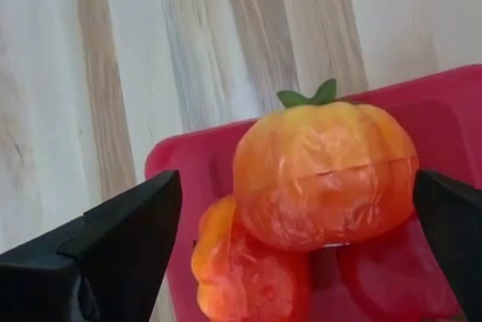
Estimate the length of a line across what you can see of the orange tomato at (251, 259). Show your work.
Physical size ≈ 5.7 cm
Edge pixels: (192, 259), (306, 259)
Size in the image = 306 - 192 = 114 px
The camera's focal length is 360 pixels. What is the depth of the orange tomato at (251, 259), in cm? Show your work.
Depth = focal length × physical size / size in the image = 360 × 5.7 / 114 = 18.0 cm
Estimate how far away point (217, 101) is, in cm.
25.6
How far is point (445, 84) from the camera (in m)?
0.225
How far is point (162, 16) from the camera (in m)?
0.265
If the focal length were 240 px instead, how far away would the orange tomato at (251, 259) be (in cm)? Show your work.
Depth = focal length × physical size / size in the image = 240 × 5.7 / 114 = 12.0 cm
